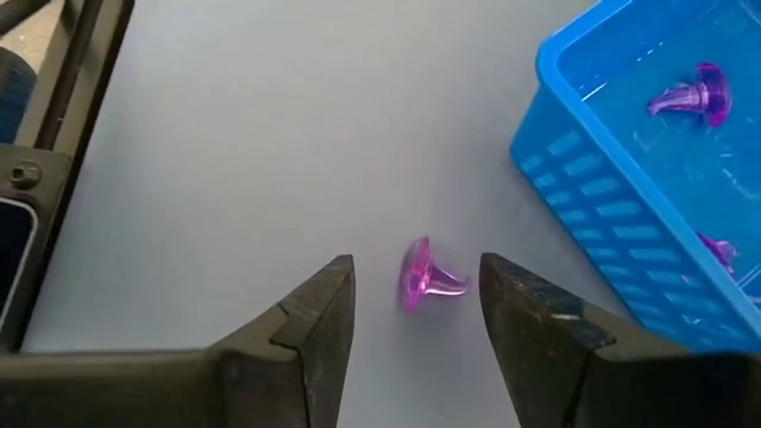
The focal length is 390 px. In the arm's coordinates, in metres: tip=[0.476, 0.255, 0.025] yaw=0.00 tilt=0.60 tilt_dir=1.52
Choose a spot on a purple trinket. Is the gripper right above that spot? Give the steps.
Purple trinket: at (426, 276)
Where the gripper would land: (408, 282)
Error right in the image ≈ 0.006 m
Error up in the image ≈ 0.002 m
Image right, in the arm's axes = (cos(yaw), sin(yaw)) = (cos(0.00), sin(0.00)) = (1.000, 0.000)
Image up, in the arm's axes = (-sin(yaw), cos(yaw)) = (0.000, 1.000)
Move = error right * image right + error up * image up = 0.006 * (1.000, 0.000) + 0.002 * (0.000, 1.000) = (0.006, 0.002) m
Goal = tip + move = (0.476, 0.255) + (0.006, 0.002) = (0.482, 0.257) m
Length of the move = sqrt(0.006^2 + 0.002^2) = 0.006 m
Lined up (within 0.02 m)? 0.006 < 0.02, so yes
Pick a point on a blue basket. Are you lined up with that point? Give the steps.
Blue basket: at (642, 178)
Where the gripper would land: (408, 282)
Error right in the image ≈ 0.043 m
Error up in the image ≈ 0.017 m
Image right, in the arm's axes = (cos(yaw), sin(yaw)) = (cos(0.00), sin(0.00)) = (1.000, 0.000)
Image up, in the arm's axes = (-sin(yaw), cos(yaw)) = (0.000, 1.000)
Move = error right * image right + error up * image up = 0.043 * (1.000, 0.000) + 0.017 * (0.000, 1.000) = (0.043, 0.017) m
Goal = tip + move = (0.476, 0.255) + (0.043, 0.017) = (0.519, 0.272) m
Length of the move = sqrt(0.043^2 + 0.017^2) = 0.046 m
Lined up (within 0.02 m)? 0.046 >= 0.02, so no
